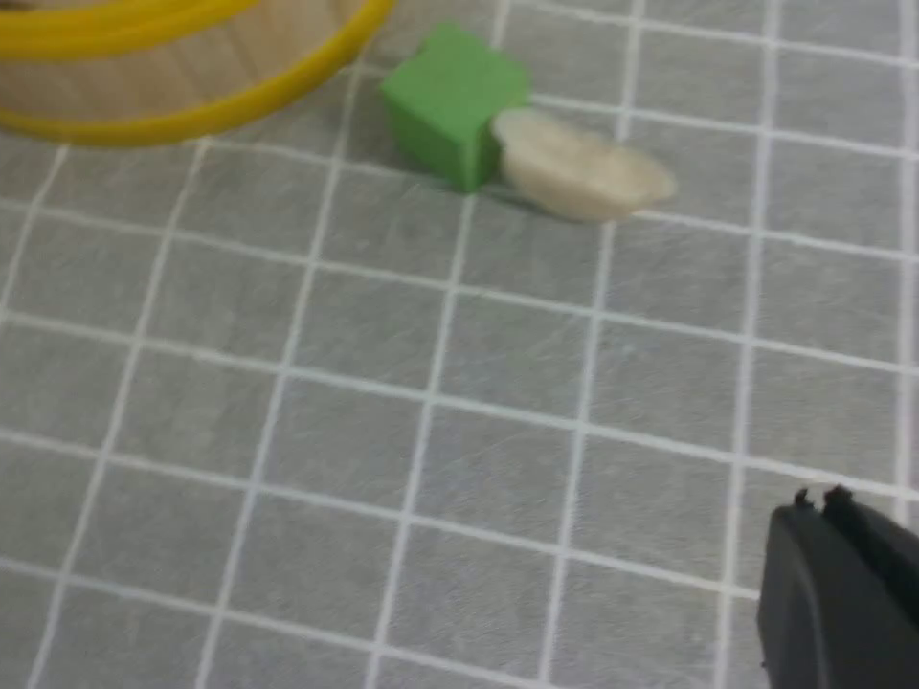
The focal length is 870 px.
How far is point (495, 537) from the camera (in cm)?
26.2
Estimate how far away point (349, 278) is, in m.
0.291
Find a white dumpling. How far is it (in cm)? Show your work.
Location: (581, 175)
Edges: (503, 145), (652, 204)
Size in the image = √((652 − 503)² + (204 − 145)²) = 160 px
Real size ≈ 5.2 cm
Distance from the camera = focal length × real size ÷ size in the image = 870 × 5.2 ÷ 160 = 28.3 cm
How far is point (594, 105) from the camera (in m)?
0.310
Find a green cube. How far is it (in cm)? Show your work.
Location: (458, 82)
Edges: (417, 160), (490, 48)
Size in the image = √((490 − 417)² + (160 − 48)²) = 134 px
Real size ≈ 4.4 cm
Distance from the camera = focal length × real size ÷ size in the image = 870 × 4.4 ÷ 134 = 28.6 cm
